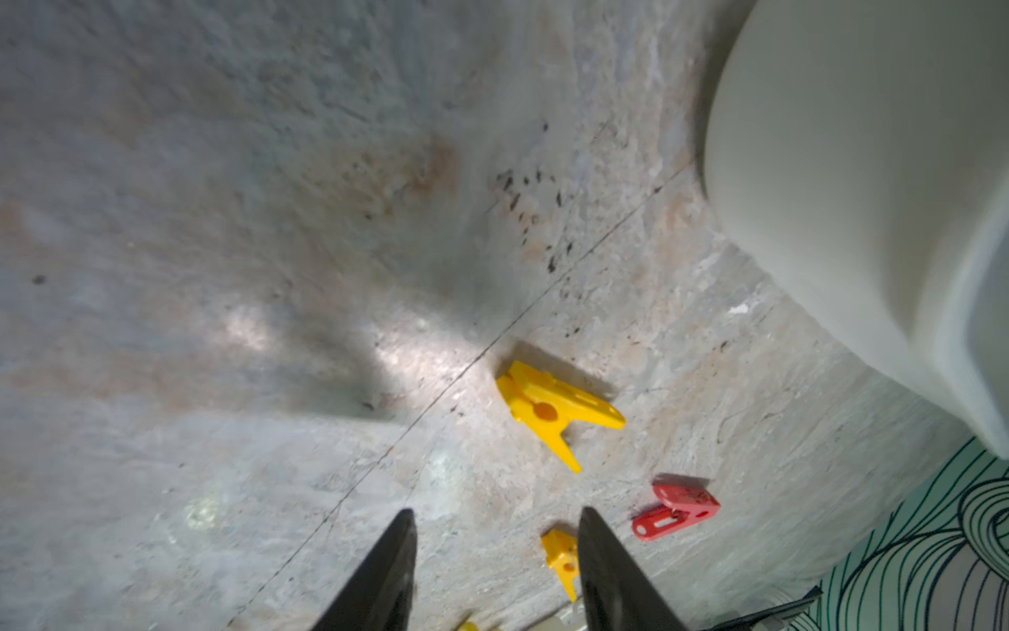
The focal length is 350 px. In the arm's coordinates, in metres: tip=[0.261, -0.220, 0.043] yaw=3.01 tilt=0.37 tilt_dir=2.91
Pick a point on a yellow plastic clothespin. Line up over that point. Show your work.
Yellow plastic clothespin: at (544, 401)
Where the gripper would land: (461, 427)
Offset right in the picture ≈ 0.026 m
Offset up in the picture ≈ 0.012 m
Picture right, in the arm's axes = (cos(yaw), sin(yaw)) = (cos(3.01), sin(3.01)) = (-0.991, 0.131)
Picture up, in the arm's axes = (-sin(yaw), cos(yaw)) = (-0.131, -0.991)
Move = offset right · picture right + offset up · picture up = 0.026 · (-0.991, 0.131) + 0.012 · (-0.131, -0.991) = (-0.027, -0.008) m
Target = tip + move = (0.261, -0.220) + (-0.027, -0.008) = (0.234, -0.228) m
Distance to move = √((-0.027)² + (-0.008)²) = 0.028 m
Lined up before moving (within 0.02 m)? 0.028 ≥ 0.02, so no
